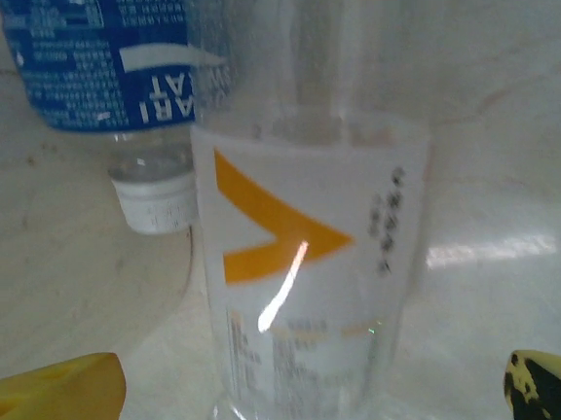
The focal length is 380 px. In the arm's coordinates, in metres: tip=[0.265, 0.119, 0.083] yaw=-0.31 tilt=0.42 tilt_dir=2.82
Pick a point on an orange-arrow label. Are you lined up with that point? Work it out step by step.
Orange-arrow label: at (312, 276)
Where the gripper would land: (330, 341)
Offset right in the picture ≈ -0.005 m
Offset up in the picture ≈ 0.021 m
Picture right, in the arm's axes = (cos(yaw), sin(yaw)) = (cos(-0.31), sin(-0.31)) = (0.952, -0.305)
Picture up, in the arm's axes = (-sin(yaw), cos(yaw)) = (0.305, 0.952)
Move = offset right * picture right + offset up * picture up = -0.005 * (0.952, -0.305) + 0.021 * (0.305, 0.952) = (0.002, 0.022) m
Target = tip + move = (0.265, 0.119) + (0.002, 0.022) = (0.267, 0.141) m
Distance to move = sqrt(0.002^2 + 0.022^2) = 0.022 m
Lined up (within 0.02 m)? 0.022 >= 0.02, so no
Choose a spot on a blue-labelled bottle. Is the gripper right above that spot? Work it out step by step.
Blue-labelled bottle: at (106, 57)
Where the gripper would land: (330, 341)
Offset right in the picture ≈ -0.063 m
Offset up in the picture ≈ 0.069 m
Picture right, in the arm's axes = (cos(yaw), sin(yaw)) = (cos(-0.31), sin(-0.31)) = (0.952, -0.305)
Picture up, in the arm's axes = (-sin(yaw), cos(yaw)) = (0.305, 0.952)
Move = offset right * picture right + offset up * picture up = -0.063 * (0.952, -0.305) + 0.069 * (0.305, 0.952) = (-0.039, 0.085) m
Target = tip + move = (0.265, 0.119) + (-0.039, 0.085) = (0.226, 0.204) m
Distance to move = sqrt((-0.039)^2 + 0.085^2) = 0.094 m
Lined up (within 0.02 m)? 0.094 >= 0.02, so no
